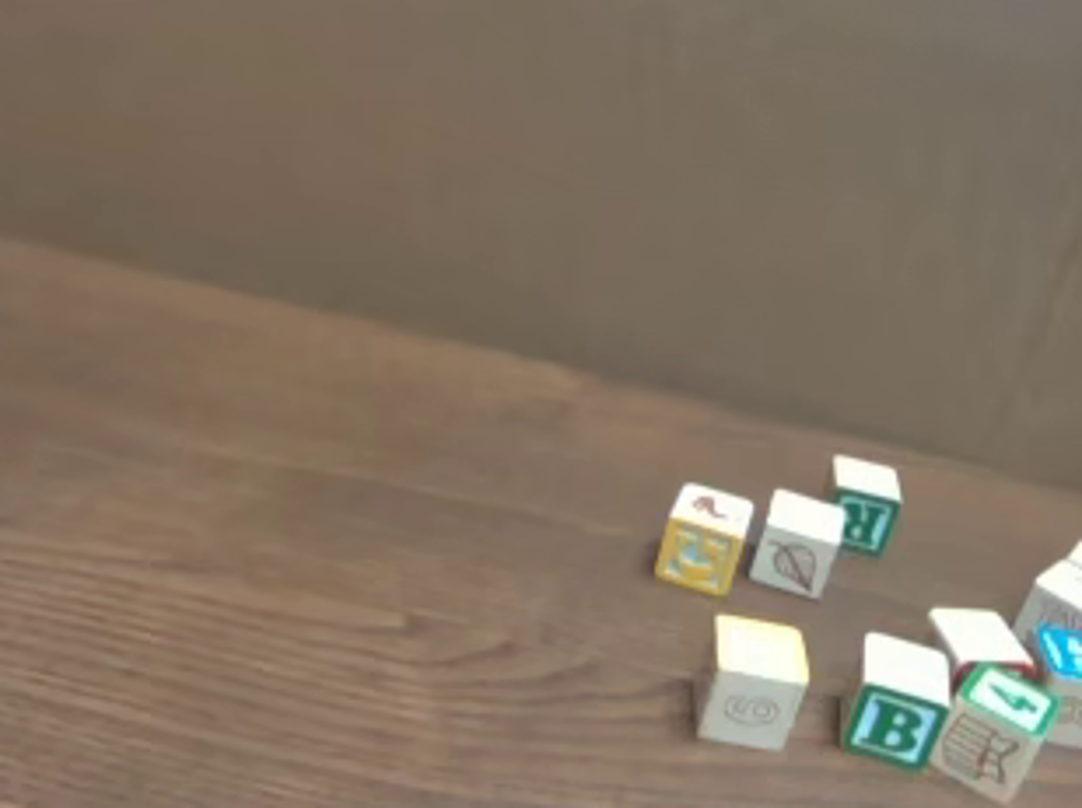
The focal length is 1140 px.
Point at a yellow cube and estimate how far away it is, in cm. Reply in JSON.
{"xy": [712, 515], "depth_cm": 45.3}
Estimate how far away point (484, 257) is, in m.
0.631
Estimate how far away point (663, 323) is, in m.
0.631
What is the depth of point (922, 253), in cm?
58.7
